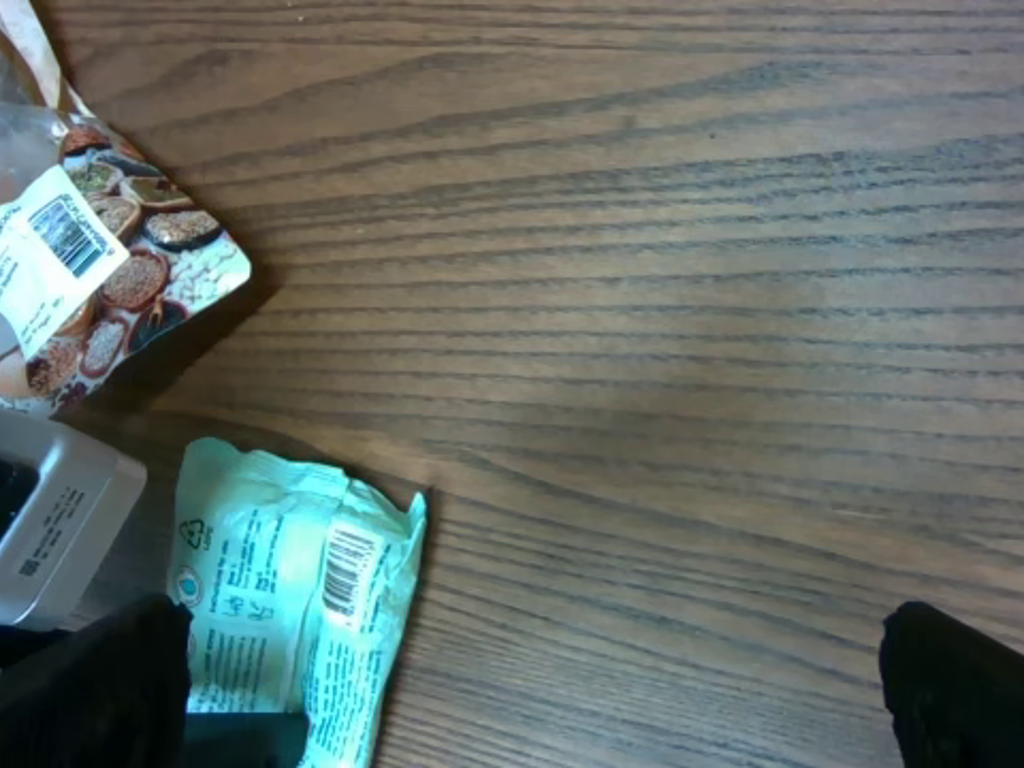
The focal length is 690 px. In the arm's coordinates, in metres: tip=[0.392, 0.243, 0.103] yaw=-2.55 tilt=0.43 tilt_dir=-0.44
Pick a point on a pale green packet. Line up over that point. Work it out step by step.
Pale green packet: pixel (295, 555)
Spot straight below the gripper: (641, 479)
Error right in the image ~ -0.101 m
Error up in the image ~ -0.025 m
Image right, in the arm's axes = (cos(yaw), sin(yaw)) = (cos(-2.55), sin(-2.55)) = (-0.830, -0.558)
Image up, in the arm's axes = (-sin(yaw), cos(yaw)) = (0.558, -0.830)
Move = error right * image right + error up * image up = -0.101 * (-0.830, -0.558) + (-0.025) * (0.558, -0.830) = (0.070, 0.077) m
Target = tip + move = (0.392, 0.243) + (0.070, 0.077) = (0.462, 0.320) m
Distance to move = sqrt(0.070**2 + 0.077**2) = 0.104 m
Lined up to begin with (within 0.02 m)? 0.104 >= 0.02, so no
